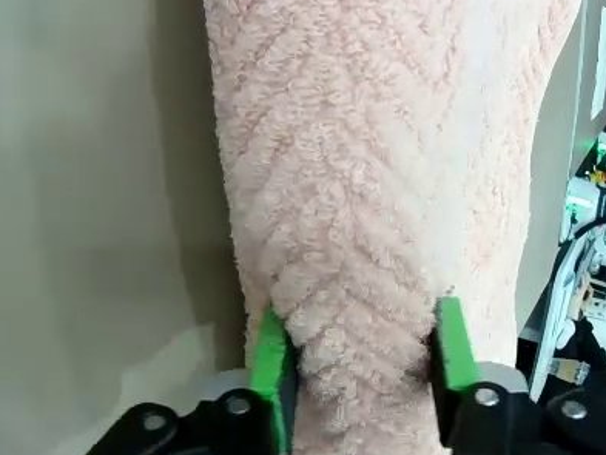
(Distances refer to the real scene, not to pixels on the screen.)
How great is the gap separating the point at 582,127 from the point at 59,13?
1.711 m

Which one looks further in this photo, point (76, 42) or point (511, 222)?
point (511, 222)

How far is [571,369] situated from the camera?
194.2cm

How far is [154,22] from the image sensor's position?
122 mm

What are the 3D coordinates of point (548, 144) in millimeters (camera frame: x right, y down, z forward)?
(257, -86, 543)

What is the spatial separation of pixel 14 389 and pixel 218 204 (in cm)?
7.5

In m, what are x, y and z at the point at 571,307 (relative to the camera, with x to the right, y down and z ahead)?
(1.018, 0.324, 1.958)

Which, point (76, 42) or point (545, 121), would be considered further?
point (545, 121)

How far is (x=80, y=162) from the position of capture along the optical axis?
0.116 meters

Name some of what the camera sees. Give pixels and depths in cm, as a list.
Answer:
- worktop (30,141): 10.4 cm
- towel (384,111): 11.8 cm

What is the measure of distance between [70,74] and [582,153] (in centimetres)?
183.0

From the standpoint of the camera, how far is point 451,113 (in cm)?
12.9

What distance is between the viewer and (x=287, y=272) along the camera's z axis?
13.0 cm

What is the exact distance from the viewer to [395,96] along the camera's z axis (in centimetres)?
11.8

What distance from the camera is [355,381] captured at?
0.446ft

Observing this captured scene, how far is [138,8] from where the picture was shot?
0.385 ft

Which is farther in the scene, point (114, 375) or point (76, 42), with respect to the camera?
point (114, 375)

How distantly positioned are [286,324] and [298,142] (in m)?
0.044
